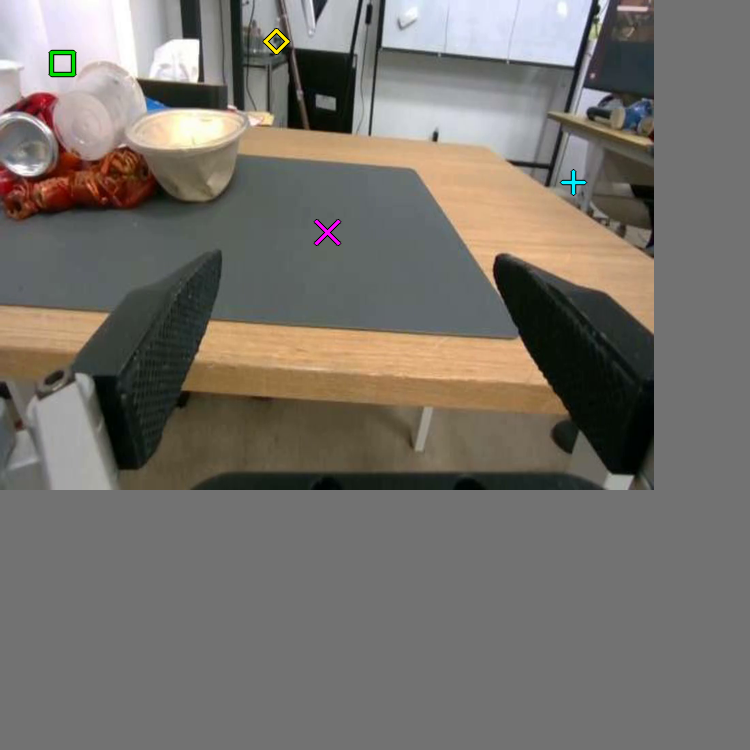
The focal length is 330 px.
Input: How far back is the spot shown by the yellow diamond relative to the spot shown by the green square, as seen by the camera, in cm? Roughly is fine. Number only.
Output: 185
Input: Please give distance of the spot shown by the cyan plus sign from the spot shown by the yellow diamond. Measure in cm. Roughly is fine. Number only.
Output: 256
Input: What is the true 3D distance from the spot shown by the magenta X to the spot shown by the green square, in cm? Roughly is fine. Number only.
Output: 78
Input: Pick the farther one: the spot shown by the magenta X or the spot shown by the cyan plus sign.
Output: spot shown by the cyan plus sign
